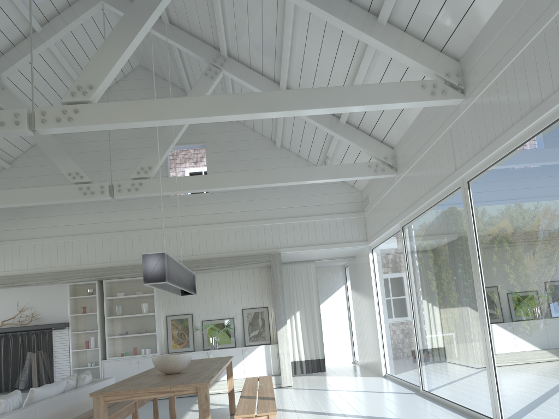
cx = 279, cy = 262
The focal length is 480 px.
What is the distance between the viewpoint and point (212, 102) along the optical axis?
443cm

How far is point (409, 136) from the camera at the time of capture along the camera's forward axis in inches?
243

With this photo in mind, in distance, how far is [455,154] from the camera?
4873 mm

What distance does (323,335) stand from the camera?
11.9 meters

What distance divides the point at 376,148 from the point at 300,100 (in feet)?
8.78

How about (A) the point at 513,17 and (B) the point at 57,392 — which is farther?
(B) the point at 57,392

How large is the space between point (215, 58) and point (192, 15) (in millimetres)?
640

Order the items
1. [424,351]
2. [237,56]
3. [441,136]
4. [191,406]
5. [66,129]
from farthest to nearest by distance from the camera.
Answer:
[191,406] > [237,56] > [424,351] > [441,136] > [66,129]

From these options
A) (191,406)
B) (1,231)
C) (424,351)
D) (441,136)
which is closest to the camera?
(441,136)

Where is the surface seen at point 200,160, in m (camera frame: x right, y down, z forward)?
(-2.09, -2.69, 12.67)

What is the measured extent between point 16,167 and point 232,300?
15.5 ft

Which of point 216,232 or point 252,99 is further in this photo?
point 216,232

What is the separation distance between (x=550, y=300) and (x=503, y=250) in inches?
28.7

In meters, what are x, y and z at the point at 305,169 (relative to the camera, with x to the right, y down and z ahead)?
(0.37, -1.31, 6.78)

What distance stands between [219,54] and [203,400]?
17.2 feet

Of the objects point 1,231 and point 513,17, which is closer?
point 513,17

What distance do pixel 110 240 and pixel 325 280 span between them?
17.6 ft

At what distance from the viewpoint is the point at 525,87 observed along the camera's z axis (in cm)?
354

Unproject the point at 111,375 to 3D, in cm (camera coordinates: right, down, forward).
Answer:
(-301, 203, 863)

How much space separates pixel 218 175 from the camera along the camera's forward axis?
22.1 feet

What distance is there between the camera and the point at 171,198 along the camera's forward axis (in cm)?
900

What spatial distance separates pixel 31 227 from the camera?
884cm

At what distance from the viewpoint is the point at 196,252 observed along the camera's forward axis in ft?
29.2
